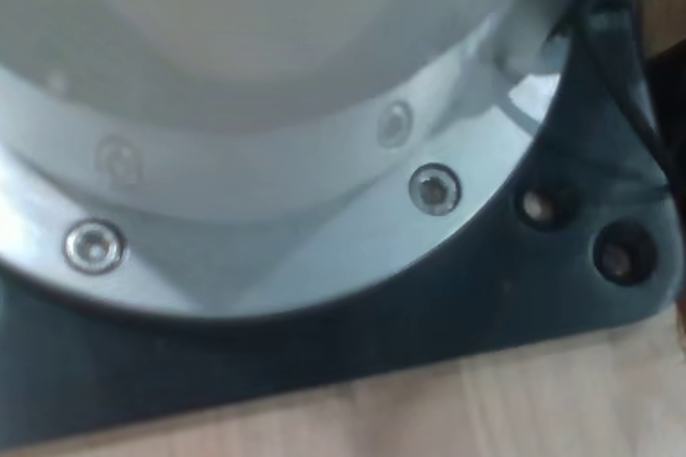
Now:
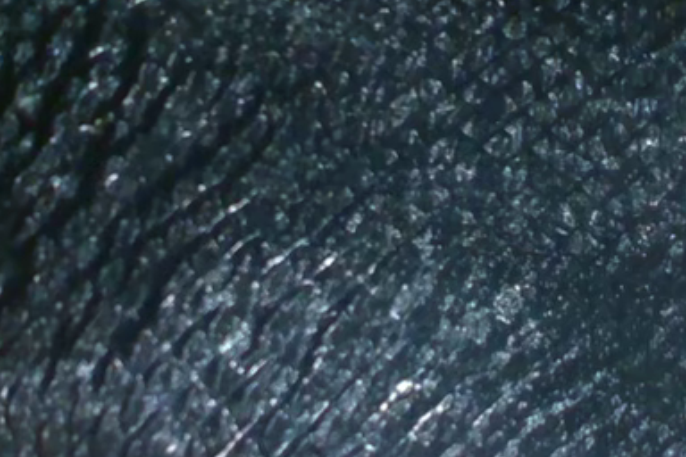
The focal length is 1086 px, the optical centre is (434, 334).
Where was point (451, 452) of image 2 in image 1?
out of view
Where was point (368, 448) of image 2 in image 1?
out of view
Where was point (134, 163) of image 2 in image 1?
out of view
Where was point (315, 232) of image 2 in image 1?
out of view
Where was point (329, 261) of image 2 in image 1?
out of view
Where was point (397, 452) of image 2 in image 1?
out of view
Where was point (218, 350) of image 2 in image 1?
out of view
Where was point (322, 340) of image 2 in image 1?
out of view
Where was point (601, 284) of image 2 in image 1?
out of view
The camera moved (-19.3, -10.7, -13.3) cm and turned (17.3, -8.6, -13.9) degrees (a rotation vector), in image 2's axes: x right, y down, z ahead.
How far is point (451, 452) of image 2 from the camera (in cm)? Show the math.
Match in image 1: out of view, so can't triangulate
Depth by eye ≈ 24.1 cm
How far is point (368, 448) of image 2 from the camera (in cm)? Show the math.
Match in image 1: out of view, so can't triangulate
Depth by eye ≈ 23.9 cm
